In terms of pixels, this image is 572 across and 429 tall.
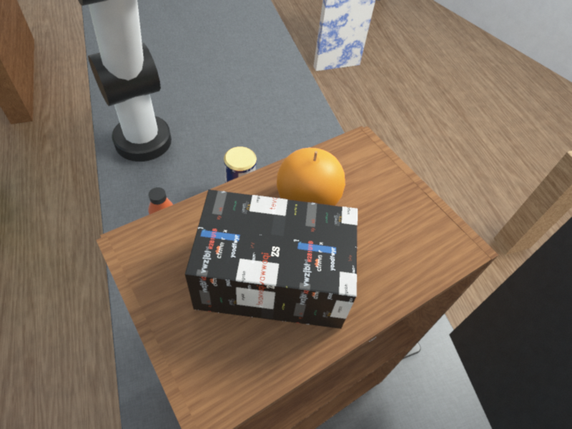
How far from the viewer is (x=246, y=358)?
0.33 meters

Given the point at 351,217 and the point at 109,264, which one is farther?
the point at 109,264

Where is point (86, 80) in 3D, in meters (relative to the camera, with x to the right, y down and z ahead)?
(-1.187, -0.797, 2.568)

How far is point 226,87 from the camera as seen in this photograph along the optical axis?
3.918 feet

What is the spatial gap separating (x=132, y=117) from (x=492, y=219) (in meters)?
1.86

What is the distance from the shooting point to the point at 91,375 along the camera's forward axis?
1.60m

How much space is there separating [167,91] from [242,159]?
431mm

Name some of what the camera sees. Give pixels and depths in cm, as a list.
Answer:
- box (274,259): 31.3 cm

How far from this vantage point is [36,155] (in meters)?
2.20

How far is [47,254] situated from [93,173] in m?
0.48

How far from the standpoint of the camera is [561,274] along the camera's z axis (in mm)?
432

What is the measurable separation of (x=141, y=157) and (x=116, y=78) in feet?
0.68

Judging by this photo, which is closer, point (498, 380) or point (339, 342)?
point (339, 342)

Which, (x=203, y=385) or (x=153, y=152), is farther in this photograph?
(x=153, y=152)

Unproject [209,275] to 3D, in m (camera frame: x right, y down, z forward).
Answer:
(-0.054, 0.043, 0.302)

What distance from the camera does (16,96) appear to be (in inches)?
86.39

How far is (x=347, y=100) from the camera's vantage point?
2.63 meters

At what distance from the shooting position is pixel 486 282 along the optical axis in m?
1.95
